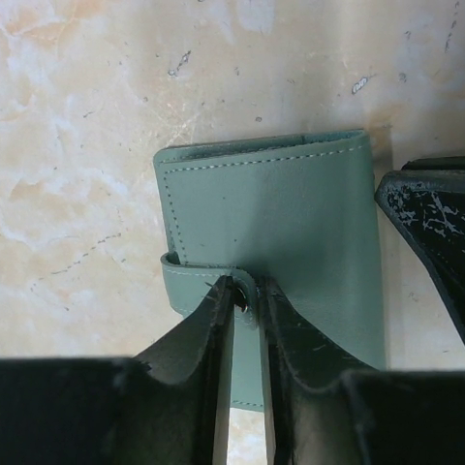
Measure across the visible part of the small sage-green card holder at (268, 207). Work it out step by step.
Real size: about 8.0 cm
Edge pixels: (164, 281), (380, 264)
Size in the image = sqrt((380 - 164)^2 + (281 - 264)^2) = 217 px
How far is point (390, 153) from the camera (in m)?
0.137
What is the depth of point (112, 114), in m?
0.163
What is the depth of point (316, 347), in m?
0.084
